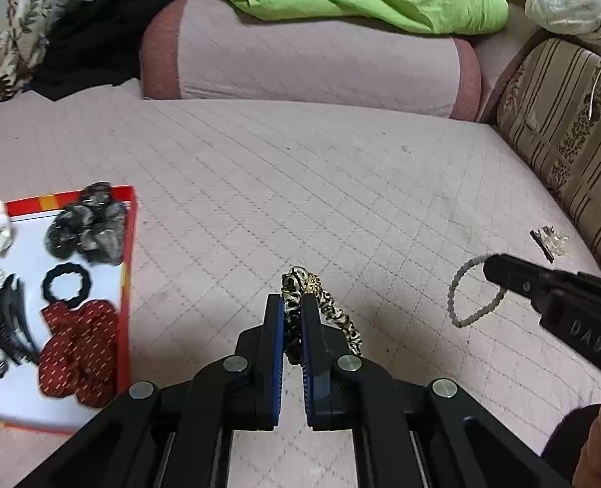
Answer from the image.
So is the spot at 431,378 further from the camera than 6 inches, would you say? Yes
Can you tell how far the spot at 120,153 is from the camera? 15.2 inches
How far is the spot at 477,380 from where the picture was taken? 9.6 inches
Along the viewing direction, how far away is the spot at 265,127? 18.5 inches
